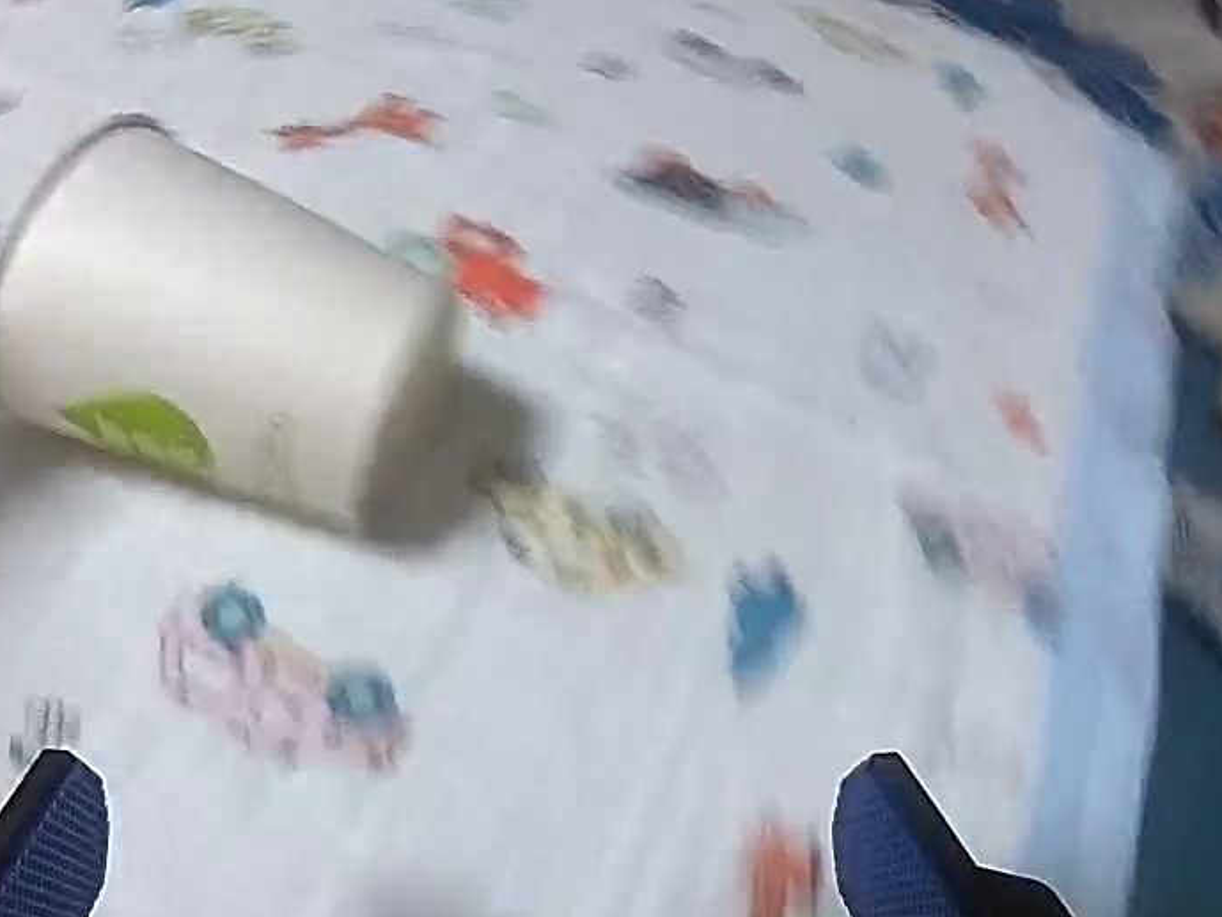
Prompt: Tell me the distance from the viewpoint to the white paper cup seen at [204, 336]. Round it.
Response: 20 centimetres from the camera.

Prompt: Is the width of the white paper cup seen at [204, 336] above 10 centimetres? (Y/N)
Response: N

